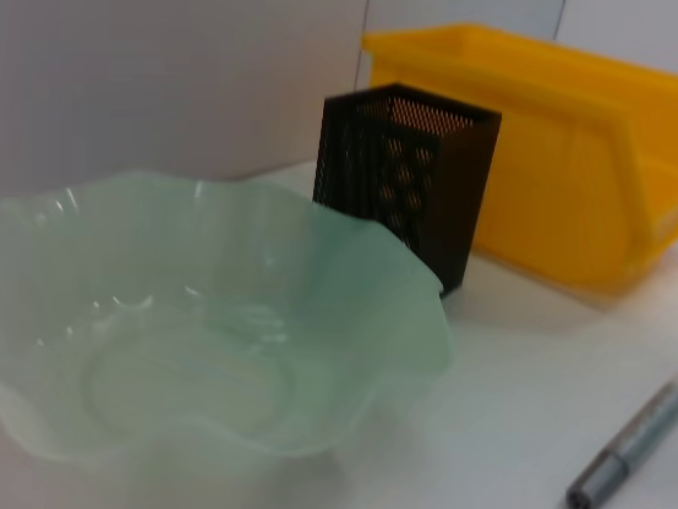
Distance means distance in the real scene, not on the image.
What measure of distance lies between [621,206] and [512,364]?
117 mm

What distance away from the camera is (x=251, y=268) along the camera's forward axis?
0.400 metres

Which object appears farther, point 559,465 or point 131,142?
point 131,142

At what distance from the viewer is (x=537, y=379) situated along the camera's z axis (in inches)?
15.03

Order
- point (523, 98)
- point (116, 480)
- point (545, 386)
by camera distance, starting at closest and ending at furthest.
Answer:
point (116, 480), point (545, 386), point (523, 98)

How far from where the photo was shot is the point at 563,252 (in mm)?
468

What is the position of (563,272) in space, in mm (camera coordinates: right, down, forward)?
(142, 11, 473)

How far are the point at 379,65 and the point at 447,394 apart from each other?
0.248 metres

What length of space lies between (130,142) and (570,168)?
10.67 inches

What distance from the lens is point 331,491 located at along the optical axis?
29.4 cm

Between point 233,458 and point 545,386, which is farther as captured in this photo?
point 545,386

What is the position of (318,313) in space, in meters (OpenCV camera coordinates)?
(-0.010, 0.030, 0.380)

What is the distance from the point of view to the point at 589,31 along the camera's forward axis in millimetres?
905

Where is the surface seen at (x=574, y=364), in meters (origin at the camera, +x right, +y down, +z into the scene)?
(0.125, 0.058, 0.399)

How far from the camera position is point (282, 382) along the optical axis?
347mm

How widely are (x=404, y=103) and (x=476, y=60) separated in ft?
0.584

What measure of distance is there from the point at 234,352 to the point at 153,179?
106mm

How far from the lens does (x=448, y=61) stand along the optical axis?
0.471 metres

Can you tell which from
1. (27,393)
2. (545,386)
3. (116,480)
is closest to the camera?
(116,480)

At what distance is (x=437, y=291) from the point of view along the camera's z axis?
0.337 meters

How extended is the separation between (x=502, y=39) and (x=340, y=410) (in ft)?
1.221

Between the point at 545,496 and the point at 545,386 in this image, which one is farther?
the point at 545,386

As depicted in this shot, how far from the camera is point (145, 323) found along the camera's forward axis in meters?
0.374
